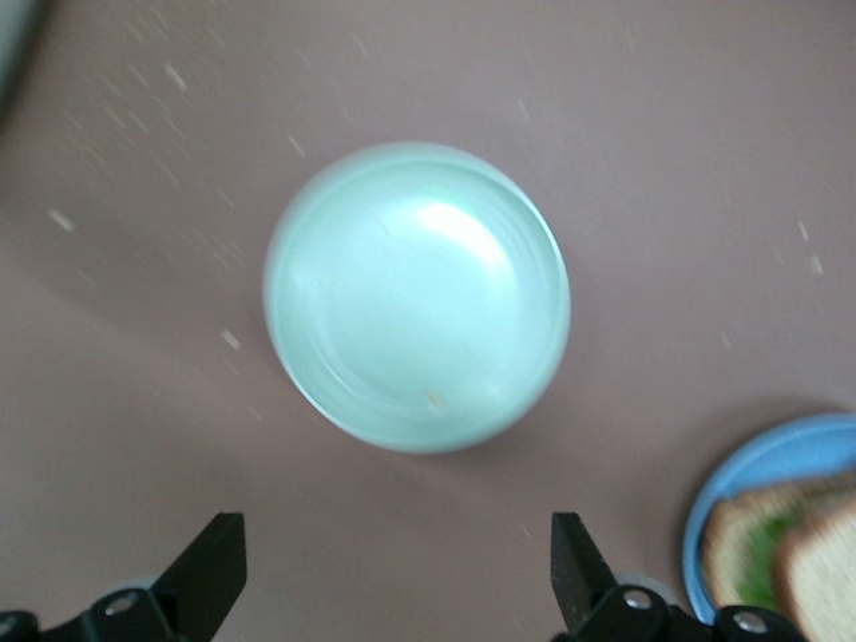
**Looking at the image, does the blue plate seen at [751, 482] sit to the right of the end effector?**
yes

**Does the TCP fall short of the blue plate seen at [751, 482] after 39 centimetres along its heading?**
no

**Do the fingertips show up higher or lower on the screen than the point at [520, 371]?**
In the image, the fingertips appear lower than the point at [520, 371].

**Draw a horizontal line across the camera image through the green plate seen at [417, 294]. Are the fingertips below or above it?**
In the camera image, the fingertips are below the green plate seen at [417, 294].

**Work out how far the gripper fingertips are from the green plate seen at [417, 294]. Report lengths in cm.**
It's 21.7 centimetres.

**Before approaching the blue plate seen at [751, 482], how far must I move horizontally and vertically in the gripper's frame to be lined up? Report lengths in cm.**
You'd move 23.4 centimetres right and 6.4 centimetres down.

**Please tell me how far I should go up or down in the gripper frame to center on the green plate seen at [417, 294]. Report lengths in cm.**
Move 6.7 centimetres up.

